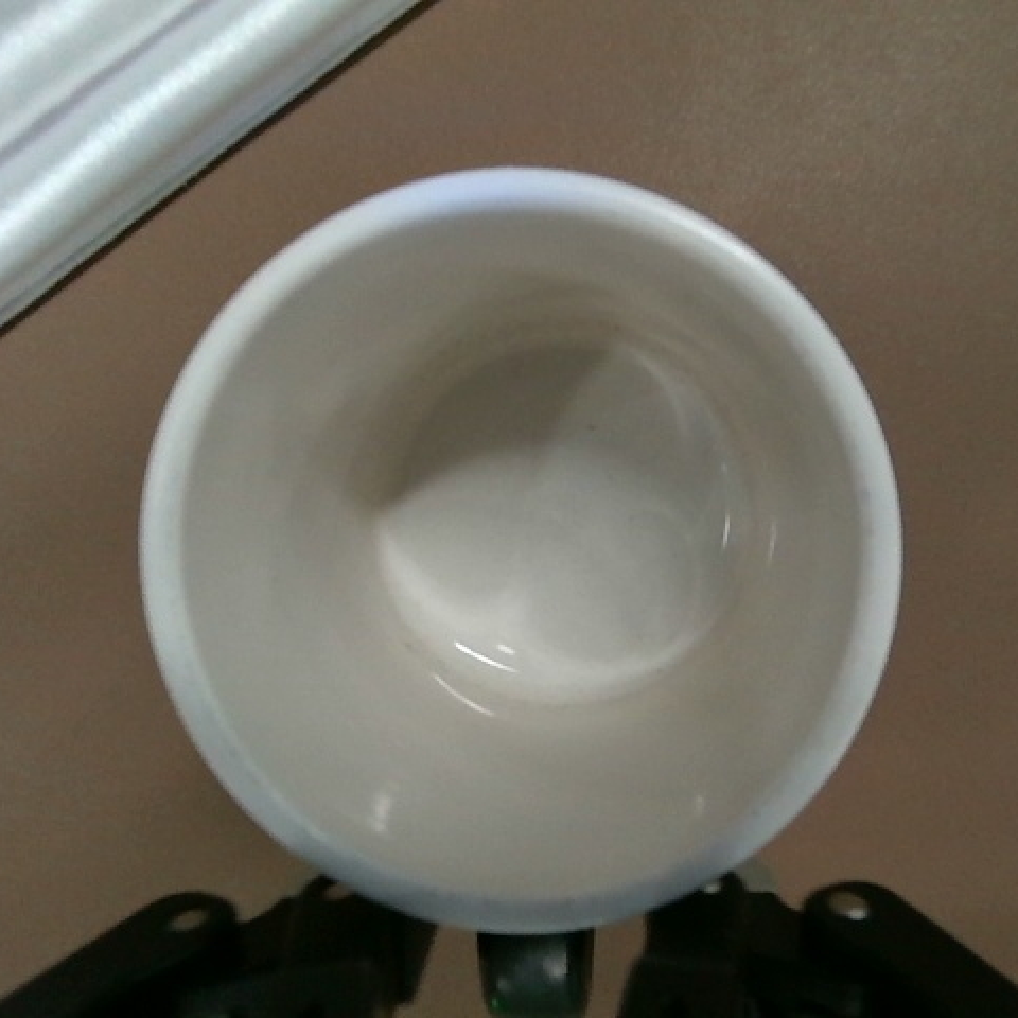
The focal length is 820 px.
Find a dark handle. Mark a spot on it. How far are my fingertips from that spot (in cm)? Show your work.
Where the fingertips would meet: at (542, 811), depth ~ 16.4 cm
Dark handle: at (541, 968), depth ~ 10.8 cm
Forward = object depth - fingertip depth = 10.8 - 16.4 = -5.6 cm
Right of the fingertips ~ 0.4 cm
Down from the fingertips ~ 0.1 cm
Straight-line distance = sqrt(forward**2 + right**2 + down**2) = sqrt((-5.6)**2 + 0.4**2 + 0.1**2) = 5.6 cm
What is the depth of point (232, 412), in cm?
11.8
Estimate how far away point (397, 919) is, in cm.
11.7
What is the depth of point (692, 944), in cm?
10.0
